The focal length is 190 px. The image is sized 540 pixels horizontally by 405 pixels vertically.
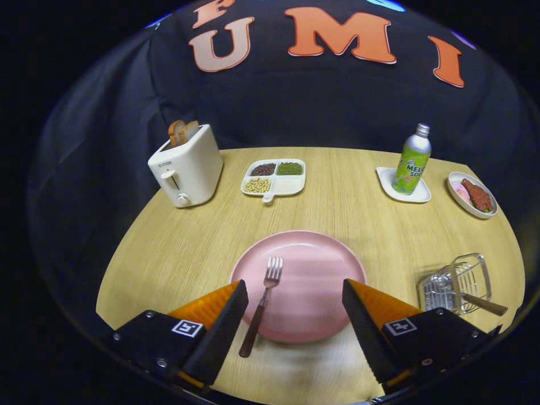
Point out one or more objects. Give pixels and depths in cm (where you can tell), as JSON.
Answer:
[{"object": "cream toaster", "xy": [186, 167], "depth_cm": 36.3}, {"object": "small white tray", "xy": [420, 195], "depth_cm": 34.4}, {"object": "table", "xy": [359, 220], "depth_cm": 33.4}, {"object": "small oval dish", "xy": [472, 196]}, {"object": "green bottle", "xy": [411, 163], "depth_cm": 29.7}, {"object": "wire cutlery holder", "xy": [458, 282]}]

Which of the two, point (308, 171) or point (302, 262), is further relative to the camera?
point (308, 171)

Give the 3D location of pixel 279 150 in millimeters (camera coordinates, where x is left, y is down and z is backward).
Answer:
(-28, -201, -607)

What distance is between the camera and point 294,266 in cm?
28.1

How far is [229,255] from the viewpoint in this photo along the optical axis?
32.5 centimetres

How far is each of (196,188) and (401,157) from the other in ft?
1.542

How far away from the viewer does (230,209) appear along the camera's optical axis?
1.371ft

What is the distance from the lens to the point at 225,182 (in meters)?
0.505

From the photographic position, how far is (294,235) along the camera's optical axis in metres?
0.312

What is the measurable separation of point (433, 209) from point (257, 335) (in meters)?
0.461

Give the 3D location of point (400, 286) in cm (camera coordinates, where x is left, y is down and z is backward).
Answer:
(-20.3, 15.5, -21.2)

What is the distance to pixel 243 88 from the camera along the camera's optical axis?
57.3 centimetres

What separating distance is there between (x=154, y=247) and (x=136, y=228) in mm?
126

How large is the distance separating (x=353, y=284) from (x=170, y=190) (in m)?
0.423

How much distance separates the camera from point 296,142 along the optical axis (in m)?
0.699

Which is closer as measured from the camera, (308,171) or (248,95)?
(308,171)

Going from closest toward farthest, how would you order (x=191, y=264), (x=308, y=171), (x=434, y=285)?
(x=434, y=285)
(x=191, y=264)
(x=308, y=171)

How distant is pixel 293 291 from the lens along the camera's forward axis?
9.77 inches
